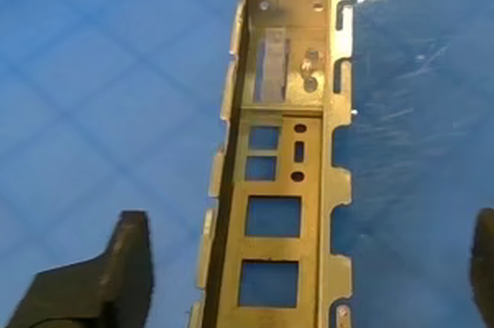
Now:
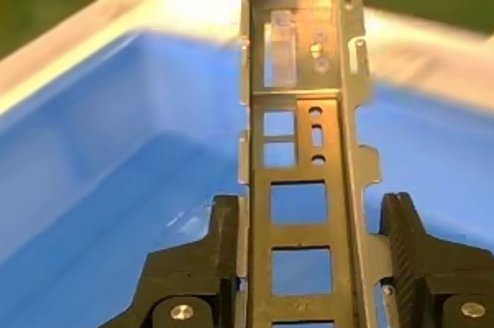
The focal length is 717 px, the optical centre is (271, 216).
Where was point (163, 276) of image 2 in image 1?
on the gripper
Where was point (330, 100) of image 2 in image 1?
moved
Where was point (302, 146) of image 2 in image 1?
moved
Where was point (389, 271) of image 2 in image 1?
on the gripper
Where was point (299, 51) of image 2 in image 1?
moved
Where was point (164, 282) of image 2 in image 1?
on the gripper
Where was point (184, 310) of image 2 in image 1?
on the gripper
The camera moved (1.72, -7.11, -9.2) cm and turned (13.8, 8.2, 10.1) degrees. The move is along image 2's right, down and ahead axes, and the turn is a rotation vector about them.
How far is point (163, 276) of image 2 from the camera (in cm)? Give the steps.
In image 1: it moves with the camera, so can't triangulate
Estimated depth ≈ 13.4 cm
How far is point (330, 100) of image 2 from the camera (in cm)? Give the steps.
In image 1: it moved, so can't triangulate
Estimated depth ≈ 18.2 cm
